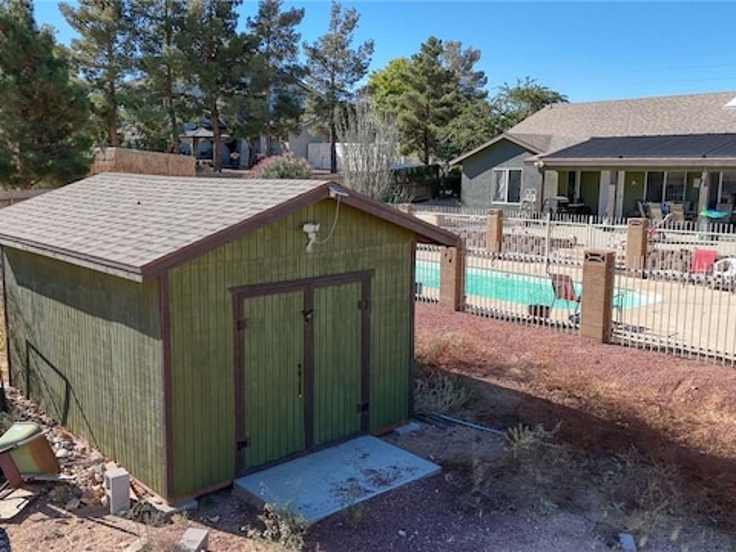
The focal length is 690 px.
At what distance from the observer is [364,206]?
6799mm

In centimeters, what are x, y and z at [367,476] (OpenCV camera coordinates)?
(-1, 185, 637)

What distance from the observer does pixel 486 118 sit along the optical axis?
3804cm

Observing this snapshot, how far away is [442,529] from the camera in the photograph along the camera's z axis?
5693 millimetres

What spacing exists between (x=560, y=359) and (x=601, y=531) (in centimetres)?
461

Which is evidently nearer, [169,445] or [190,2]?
[169,445]

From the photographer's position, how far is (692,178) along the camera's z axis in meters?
24.8

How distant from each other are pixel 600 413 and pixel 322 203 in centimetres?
427

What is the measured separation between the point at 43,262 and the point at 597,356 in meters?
7.64

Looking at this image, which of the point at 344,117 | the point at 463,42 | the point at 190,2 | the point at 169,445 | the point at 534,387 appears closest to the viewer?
the point at 169,445

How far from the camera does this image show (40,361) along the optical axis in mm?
7694

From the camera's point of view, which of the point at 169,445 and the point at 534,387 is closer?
the point at 169,445

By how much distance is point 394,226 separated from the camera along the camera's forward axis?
735cm

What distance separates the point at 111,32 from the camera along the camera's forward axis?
29933 mm

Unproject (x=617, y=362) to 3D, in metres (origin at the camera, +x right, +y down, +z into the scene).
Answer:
(3.53, 1.23, 10.04)

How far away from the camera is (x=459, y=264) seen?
12.8 meters

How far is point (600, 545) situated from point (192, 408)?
11.5 feet

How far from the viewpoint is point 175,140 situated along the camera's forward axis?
33.6m

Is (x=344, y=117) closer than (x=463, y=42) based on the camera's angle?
Yes

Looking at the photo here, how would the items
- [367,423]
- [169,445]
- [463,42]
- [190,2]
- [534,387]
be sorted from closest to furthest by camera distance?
[169,445] < [367,423] < [534,387] < [190,2] < [463,42]

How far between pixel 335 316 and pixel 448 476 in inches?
73.7

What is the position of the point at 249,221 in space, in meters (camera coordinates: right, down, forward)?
(-1.01, -0.46, 5.78)

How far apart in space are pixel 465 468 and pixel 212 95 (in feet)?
94.4
